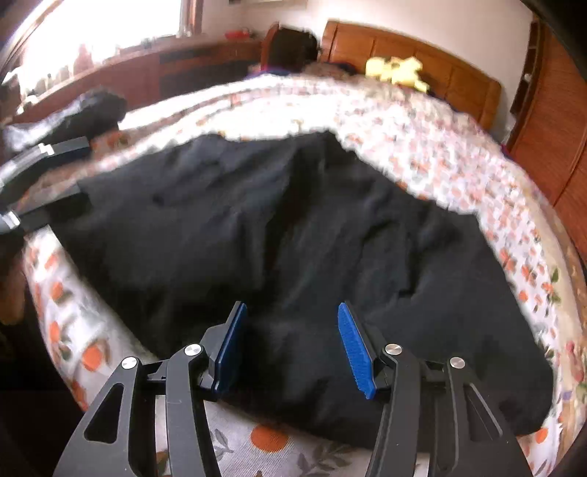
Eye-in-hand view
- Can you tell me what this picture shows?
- A black piece of cloth is spread over a bed with a floral cover, with a gripper's blue-tipped fingers in front of it and a wooden headboard behind.
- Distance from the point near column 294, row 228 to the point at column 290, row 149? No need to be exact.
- 12 cm.
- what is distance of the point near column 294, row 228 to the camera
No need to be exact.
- 18 cm.
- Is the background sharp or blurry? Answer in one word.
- Blurry
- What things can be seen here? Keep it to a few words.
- Black cloth, floral bedding, wooden headboard, yellow object, gripper fingers
